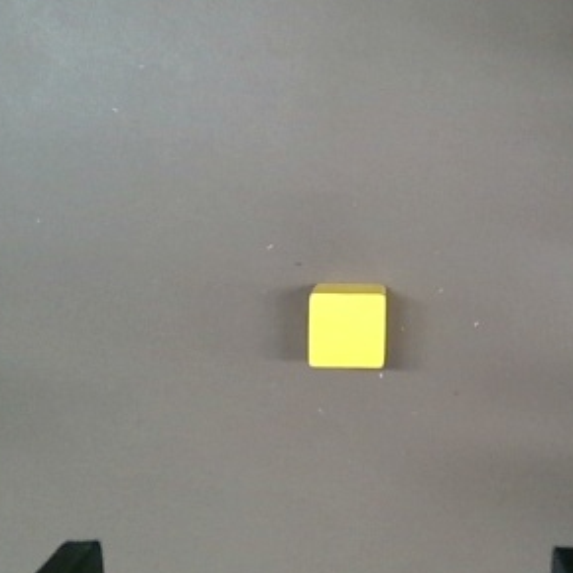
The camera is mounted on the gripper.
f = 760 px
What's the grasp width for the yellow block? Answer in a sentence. Measured across, the yellow block comes to 50 mm.
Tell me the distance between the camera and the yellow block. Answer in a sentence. In camera coordinates, the yellow block has a depth of 505 mm.
